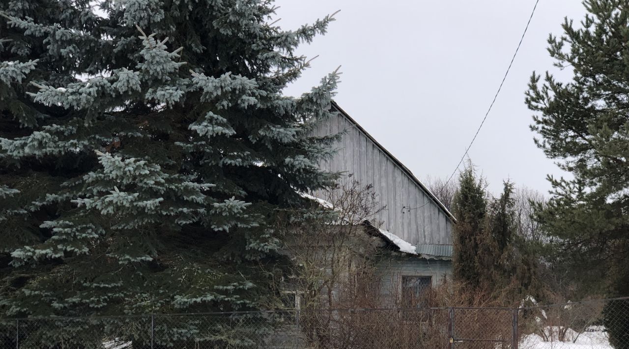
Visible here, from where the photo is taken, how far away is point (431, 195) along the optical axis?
694 inches

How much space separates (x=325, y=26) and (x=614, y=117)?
6581mm

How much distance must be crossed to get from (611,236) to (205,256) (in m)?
8.23

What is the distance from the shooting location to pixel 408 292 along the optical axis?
10680 mm

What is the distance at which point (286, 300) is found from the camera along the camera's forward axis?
36.0 feet

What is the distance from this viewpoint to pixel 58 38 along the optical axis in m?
10.4

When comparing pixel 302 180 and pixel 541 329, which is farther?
pixel 541 329

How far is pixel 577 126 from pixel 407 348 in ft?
23.8

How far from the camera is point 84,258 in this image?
32.9 feet

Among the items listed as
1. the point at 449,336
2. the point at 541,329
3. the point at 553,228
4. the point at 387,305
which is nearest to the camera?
the point at 449,336

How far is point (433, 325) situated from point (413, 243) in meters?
7.64

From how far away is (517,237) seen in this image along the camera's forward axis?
41.6 feet

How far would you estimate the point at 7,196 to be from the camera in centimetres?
1024

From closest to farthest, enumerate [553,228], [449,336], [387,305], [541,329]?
[449,336]
[387,305]
[553,228]
[541,329]

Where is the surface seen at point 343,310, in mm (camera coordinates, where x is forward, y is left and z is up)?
(9312, -454, -2115)

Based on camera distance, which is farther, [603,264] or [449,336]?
[603,264]

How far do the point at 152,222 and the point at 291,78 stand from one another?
3.83 meters

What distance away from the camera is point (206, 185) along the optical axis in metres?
9.74

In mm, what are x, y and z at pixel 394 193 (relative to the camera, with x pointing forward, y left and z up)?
(17406, -2315, -563)

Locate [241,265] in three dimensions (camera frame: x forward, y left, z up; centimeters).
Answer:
(1030, 125, -156)

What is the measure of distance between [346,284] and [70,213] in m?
4.95

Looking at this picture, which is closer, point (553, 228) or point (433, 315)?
point (433, 315)

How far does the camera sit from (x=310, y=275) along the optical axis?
10.1 meters
